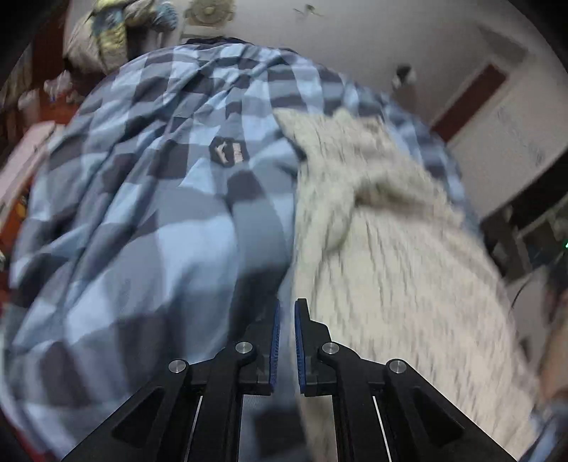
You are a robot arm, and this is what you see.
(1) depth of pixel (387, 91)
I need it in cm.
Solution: 205.2 cm
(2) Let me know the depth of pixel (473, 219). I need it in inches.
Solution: 19.0 in
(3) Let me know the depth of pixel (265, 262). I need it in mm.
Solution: 193 mm
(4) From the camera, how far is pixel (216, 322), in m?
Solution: 0.170 m
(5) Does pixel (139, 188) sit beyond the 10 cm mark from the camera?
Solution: yep
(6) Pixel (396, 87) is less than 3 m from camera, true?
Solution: yep
